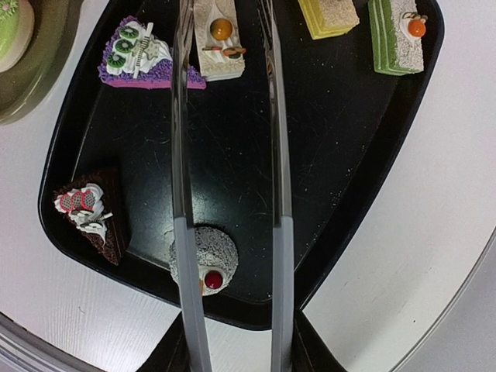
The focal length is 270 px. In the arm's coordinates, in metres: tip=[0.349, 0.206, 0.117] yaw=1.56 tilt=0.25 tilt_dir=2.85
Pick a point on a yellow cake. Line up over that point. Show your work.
Yellow cake: pixel (329, 18)
Where the gripper would land: (230, 218)
Gap right in the image ≈ 0.067 m
Gap up in the image ≈ 0.146 m
Image right, in the arm's axes = (cos(yaw), sin(yaw)) = (cos(1.56), sin(1.56)) = (0.011, 1.000)
Image up, in the arm's axes = (-sin(yaw), cos(yaw)) = (-1.000, 0.011)
Move = gap right × image right + gap up × image up = 0.067 × (0.011, 1.000) + 0.146 × (-1.000, 0.011) = (-0.145, 0.069) m
New position = tip + move = (0.349, 0.206) + (-0.145, 0.069) = (0.204, 0.275) m
Length of the move = √((-0.145)² + 0.069²) = 0.161 m
Lined up before the move (within 0.02 m)? 0.161 ≥ 0.02, so no
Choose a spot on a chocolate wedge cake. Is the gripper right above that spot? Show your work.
Chocolate wedge cake: pixel (90, 201)
Where the gripper would land: (230, 218)
Gap right in the image ≈ -0.096 m
Gap up in the image ≈ 0.028 m
Image right, in the arm's axes = (cos(yaw), sin(yaw)) = (cos(1.56), sin(1.56)) = (0.011, 1.000)
Image up, in the arm's axes = (-sin(yaw), cos(yaw)) = (-1.000, 0.011)
Move = gap right × image right + gap up × image up = -0.096 × (0.011, 1.000) + 0.028 × (-1.000, 0.011) = (-0.029, -0.096) m
New position = tip + move = (0.349, 0.206) + (-0.029, -0.096) = (0.320, 0.110) m
Length of the move = √((-0.029)² + (-0.096)²) = 0.100 m
Lined up (within 0.02 m)? 0.100 ≥ 0.02, so no
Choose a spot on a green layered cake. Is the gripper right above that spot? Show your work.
Green layered cake: pixel (397, 25)
Where the gripper would land: (230, 218)
Gap right in the image ≈ 0.121 m
Gap up in the image ≈ 0.150 m
Image right, in the arm's axes = (cos(yaw), sin(yaw)) = (cos(1.56), sin(1.56)) = (0.011, 1.000)
Image up, in the arm's axes = (-sin(yaw), cos(yaw)) = (-1.000, 0.011)
Move = gap right × image right + gap up × image up = 0.121 × (0.011, 1.000) + 0.150 × (-1.000, 0.011) = (-0.149, 0.123) m
New position = tip + move = (0.349, 0.206) + (-0.149, 0.123) = (0.200, 0.329) m
Length of the move = √((-0.149)² + 0.123²) = 0.193 m
Lined up (within 0.02 m)? 0.193 ≥ 0.02, so no
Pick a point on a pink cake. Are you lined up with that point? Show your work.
Pink cake: pixel (133, 49)
Where the gripper would land: (230, 218)
Gap right in the image ≈ -0.056 m
Gap up in the image ≈ 0.122 m
Image right, in the arm's axes = (cos(yaw), sin(yaw)) = (cos(1.56), sin(1.56)) = (0.011, 1.000)
Image up, in the arm's axes = (-sin(yaw), cos(yaw)) = (-1.000, 0.011)
Move = gap right × image right + gap up × image up = -0.056 × (0.011, 1.000) + 0.122 × (-1.000, 0.011) = (-0.123, -0.055) m
New position = tip + move = (0.349, 0.206) + (-0.123, -0.055) = (0.226, 0.151) m
Length of the move = √((-0.123)² + (-0.055)²) = 0.135 m
Lined up (within 0.02 m)? 0.135 ≥ 0.02, so no
